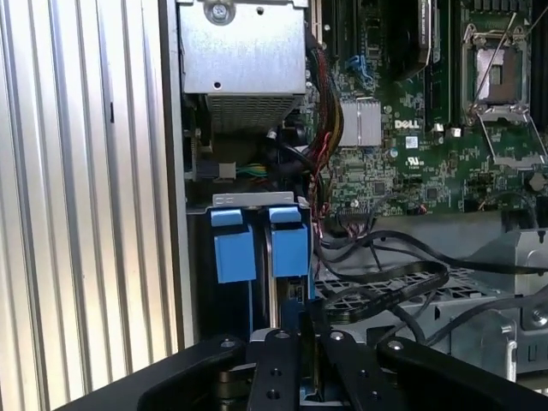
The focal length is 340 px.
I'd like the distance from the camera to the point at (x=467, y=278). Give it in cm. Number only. 32.1
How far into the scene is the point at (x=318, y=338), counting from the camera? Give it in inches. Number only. 4.3
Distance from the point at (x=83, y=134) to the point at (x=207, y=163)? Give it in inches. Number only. 7.1
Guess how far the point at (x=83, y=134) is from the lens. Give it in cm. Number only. 30.6
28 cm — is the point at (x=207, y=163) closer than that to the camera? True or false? true
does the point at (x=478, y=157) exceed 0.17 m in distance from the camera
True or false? true
